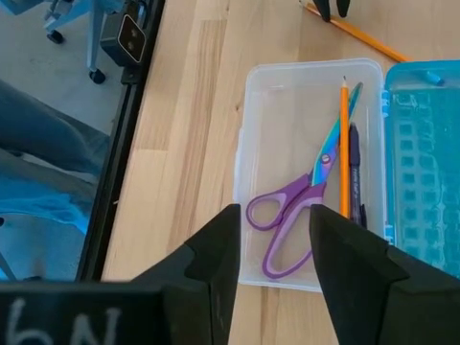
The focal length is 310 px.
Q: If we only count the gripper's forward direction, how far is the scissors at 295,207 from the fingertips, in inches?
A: ~6.8 inches
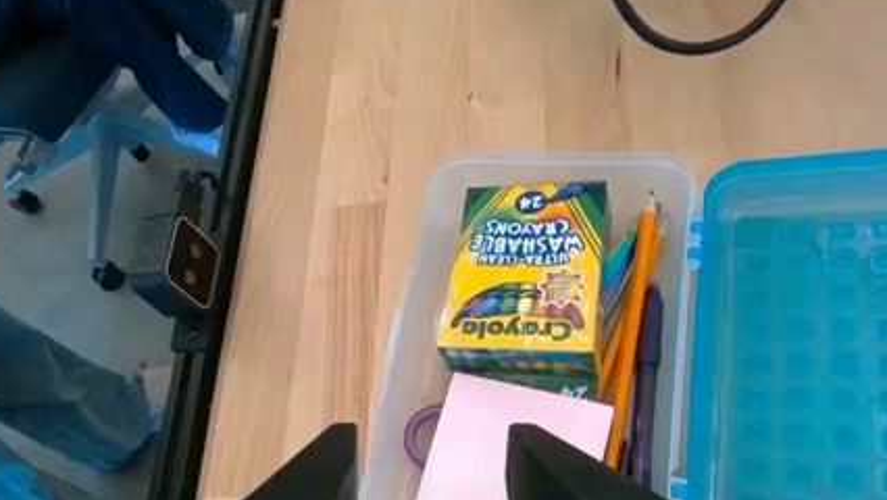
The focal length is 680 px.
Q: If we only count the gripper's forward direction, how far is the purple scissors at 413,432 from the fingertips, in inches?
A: ~8.3 inches
